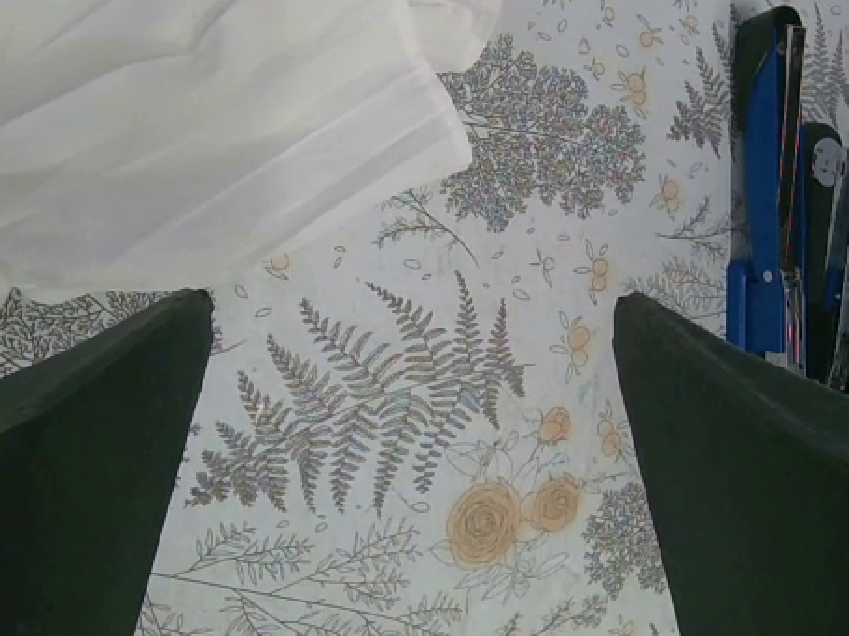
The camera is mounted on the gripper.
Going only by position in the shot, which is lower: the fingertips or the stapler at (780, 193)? the fingertips
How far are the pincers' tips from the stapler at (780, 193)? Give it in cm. 30.5 cm
